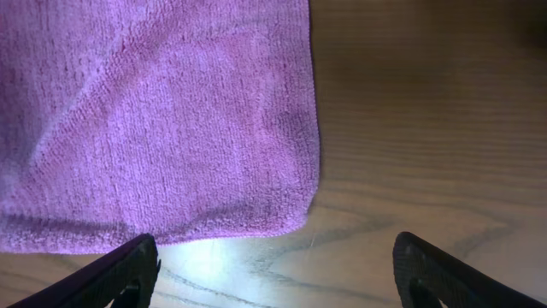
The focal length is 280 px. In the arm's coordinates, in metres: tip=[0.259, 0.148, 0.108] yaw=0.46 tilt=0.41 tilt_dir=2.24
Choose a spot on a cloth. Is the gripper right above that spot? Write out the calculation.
Cloth: at (160, 138)
Where the gripper would land: (285, 194)
Error right in the image ≈ -0.100 m
Error up in the image ≈ 0.043 m
Image right, in the arm's axes = (cos(yaw), sin(yaw)) = (cos(0.46), sin(0.46)) = (0.896, 0.444)
Image up, in the arm's axes = (-sin(yaw), cos(yaw)) = (-0.444, 0.896)
Move = error right × image right + error up × image up = -0.100 × (0.896, 0.444) + 0.043 × (-0.444, 0.896) = (-0.109, -0.006) m
Goal = tip + move = (0.259, 0.148) + (-0.109, -0.006) = (0.150, 0.142) m
Length of the move = √((-0.109)² + (-0.006)²) = 0.109 m
Lined up (within 0.02 m)? 0.109 ≥ 0.02, so no
